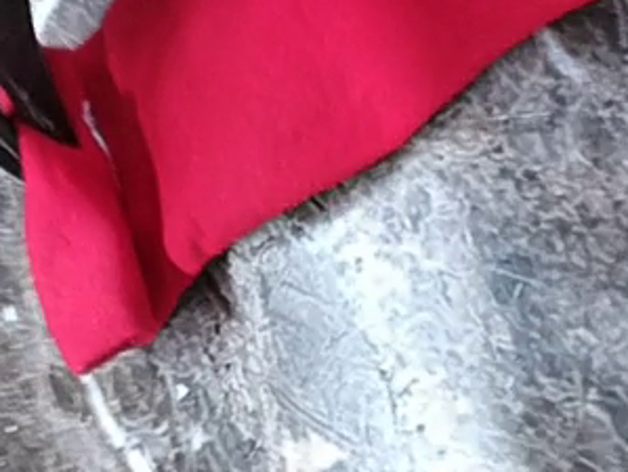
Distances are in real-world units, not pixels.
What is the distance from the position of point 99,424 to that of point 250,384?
0.051 meters

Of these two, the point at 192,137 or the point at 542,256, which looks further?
the point at 192,137

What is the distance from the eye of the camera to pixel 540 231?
4.93 inches

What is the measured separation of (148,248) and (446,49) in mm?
77

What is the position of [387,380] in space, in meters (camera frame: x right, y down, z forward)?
(0.014, 0.028, 0.138)

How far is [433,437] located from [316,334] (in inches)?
1.28

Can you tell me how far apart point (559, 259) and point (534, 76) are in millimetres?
35

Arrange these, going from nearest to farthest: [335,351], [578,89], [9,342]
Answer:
[578,89], [335,351], [9,342]

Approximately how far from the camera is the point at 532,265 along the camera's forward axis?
0.125m

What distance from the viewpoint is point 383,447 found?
13.7 cm

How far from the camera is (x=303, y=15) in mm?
141

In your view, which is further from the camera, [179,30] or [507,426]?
[179,30]

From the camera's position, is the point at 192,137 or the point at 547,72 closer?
the point at 547,72

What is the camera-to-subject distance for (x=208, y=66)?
15.2 cm

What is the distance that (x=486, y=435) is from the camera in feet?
0.416

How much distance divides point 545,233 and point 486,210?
12mm

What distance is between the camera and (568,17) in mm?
126

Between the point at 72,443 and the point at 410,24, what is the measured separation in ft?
0.452

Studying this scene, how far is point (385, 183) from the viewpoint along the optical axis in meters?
0.142

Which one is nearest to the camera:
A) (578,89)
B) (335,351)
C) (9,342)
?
(578,89)

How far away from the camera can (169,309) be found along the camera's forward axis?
158mm

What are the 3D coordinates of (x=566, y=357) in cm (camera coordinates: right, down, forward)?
(4.5, 2.1, 12.1)

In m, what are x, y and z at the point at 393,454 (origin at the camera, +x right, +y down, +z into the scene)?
(0.015, 0.043, 0.136)
